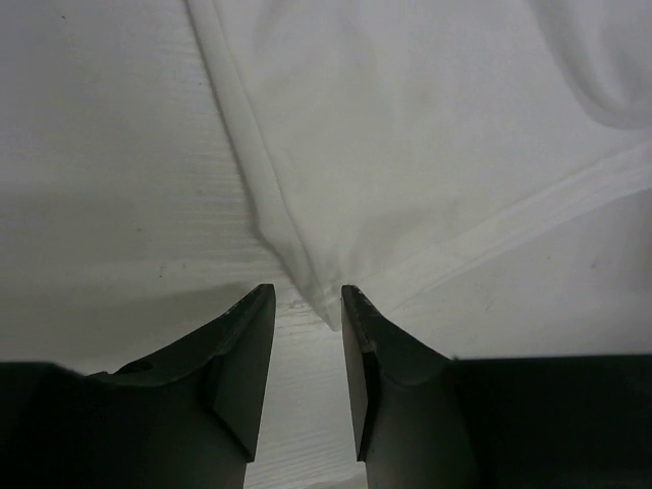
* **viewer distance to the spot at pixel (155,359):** 8.0 cm
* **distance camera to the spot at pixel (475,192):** 19.8 cm
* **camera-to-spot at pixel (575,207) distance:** 23.0 cm
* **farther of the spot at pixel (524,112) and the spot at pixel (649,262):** The spot at pixel (649,262)
